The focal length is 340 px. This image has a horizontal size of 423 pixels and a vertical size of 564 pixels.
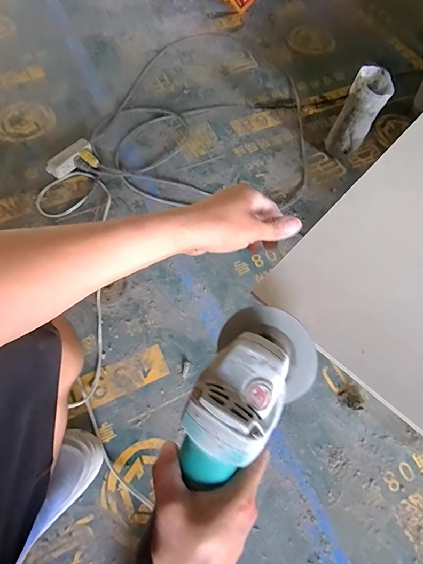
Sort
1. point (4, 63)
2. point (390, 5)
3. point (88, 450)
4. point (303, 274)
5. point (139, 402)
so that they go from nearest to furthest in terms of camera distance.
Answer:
point (303, 274), point (88, 450), point (139, 402), point (4, 63), point (390, 5)

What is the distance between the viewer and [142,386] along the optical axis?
0.652 meters

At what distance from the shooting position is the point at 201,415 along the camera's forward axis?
268 mm

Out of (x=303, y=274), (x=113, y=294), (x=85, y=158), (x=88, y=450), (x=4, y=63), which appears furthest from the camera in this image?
(x=4, y=63)

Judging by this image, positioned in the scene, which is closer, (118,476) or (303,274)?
(303,274)

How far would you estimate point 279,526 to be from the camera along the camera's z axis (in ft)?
1.879

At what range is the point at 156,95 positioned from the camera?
1019mm

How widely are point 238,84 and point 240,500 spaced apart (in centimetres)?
113.5

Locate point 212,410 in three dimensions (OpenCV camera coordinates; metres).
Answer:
(0.001, 0.100, 0.262)

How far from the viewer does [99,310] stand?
722 mm

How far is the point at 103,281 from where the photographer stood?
305mm

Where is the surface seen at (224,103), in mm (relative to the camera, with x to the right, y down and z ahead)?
(39, -535, 1014)

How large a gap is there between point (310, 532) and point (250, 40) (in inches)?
54.44

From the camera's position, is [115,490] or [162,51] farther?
[162,51]

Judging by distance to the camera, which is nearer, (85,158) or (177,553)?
(177,553)

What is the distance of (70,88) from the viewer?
3.386ft

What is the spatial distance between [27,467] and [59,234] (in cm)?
21.0

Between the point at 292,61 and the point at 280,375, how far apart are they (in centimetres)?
117.4

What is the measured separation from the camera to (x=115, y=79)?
105.6cm

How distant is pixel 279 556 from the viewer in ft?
1.827

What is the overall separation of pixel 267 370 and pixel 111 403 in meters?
0.464

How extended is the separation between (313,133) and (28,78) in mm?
880

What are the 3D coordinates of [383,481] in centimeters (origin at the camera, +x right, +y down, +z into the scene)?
(30.8, 35.7, 60.4)
